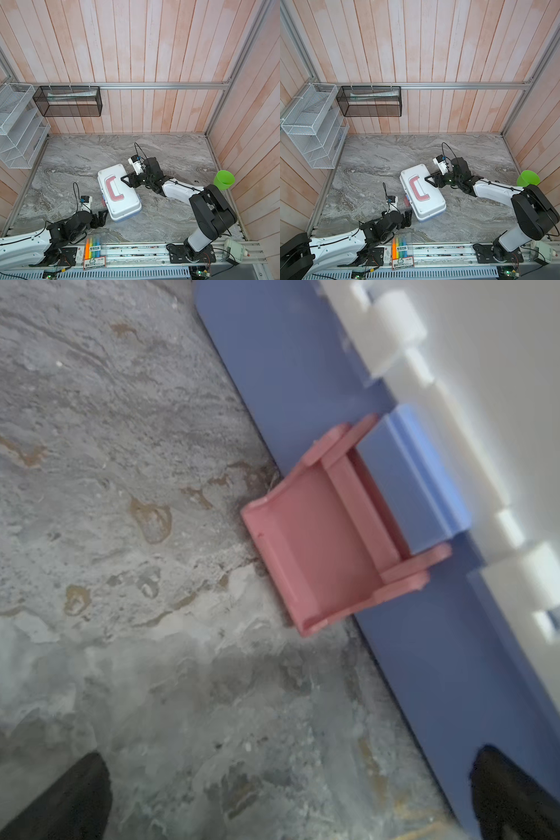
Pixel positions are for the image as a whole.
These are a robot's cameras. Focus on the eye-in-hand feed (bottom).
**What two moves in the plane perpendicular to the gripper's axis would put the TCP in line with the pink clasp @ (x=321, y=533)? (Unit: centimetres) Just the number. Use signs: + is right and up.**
1.1, 3.8

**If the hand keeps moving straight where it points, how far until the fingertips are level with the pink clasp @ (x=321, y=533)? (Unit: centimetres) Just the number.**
5.0

